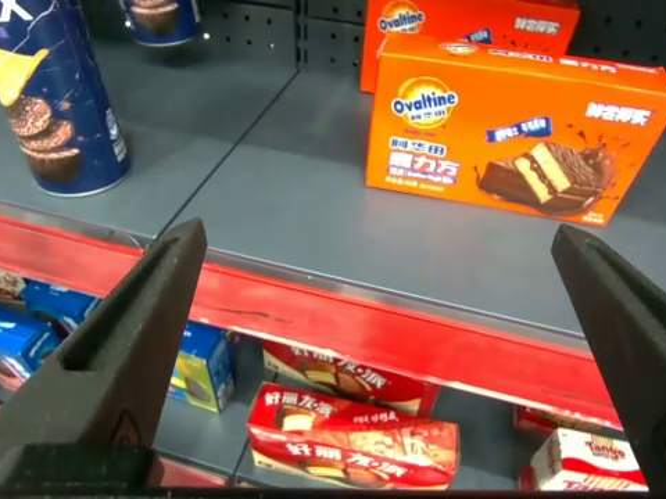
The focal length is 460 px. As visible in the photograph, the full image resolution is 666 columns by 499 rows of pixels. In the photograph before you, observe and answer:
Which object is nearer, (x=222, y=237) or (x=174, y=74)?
(x=222, y=237)

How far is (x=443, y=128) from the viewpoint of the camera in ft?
0.922

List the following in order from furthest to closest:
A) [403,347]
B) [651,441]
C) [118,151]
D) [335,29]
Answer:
[335,29]
[118,151]
[403,347]
[651,441]

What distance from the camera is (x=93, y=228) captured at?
0.298m

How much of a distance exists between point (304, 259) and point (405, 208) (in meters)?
0.083

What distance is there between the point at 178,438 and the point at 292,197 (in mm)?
421

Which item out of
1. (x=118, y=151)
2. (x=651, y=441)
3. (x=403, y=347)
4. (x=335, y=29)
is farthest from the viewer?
(x=335, y=29)

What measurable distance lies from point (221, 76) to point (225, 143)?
124 millimetres

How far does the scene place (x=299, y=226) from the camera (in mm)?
298

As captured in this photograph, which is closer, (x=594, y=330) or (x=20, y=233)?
(x=594, y=330)

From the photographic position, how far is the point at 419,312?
0.252 metres

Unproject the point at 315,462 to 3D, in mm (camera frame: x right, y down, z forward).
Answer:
(-19, 241, 513)

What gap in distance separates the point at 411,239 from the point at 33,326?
1.654 feet

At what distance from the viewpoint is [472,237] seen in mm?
291

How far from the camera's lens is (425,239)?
289 mm

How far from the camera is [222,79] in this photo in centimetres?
45.1

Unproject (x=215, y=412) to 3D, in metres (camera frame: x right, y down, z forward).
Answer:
(-0.155, 0.217, 0.607)

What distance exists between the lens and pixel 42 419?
0.219 ft

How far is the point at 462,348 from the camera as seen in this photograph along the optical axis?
0.818 ft

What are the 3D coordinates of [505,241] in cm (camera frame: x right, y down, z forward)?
(11.2, -0.5, 28.9)

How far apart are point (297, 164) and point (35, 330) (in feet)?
1.397

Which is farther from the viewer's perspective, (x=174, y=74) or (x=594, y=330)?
(x=174, y=74)

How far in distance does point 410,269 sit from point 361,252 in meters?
0.032
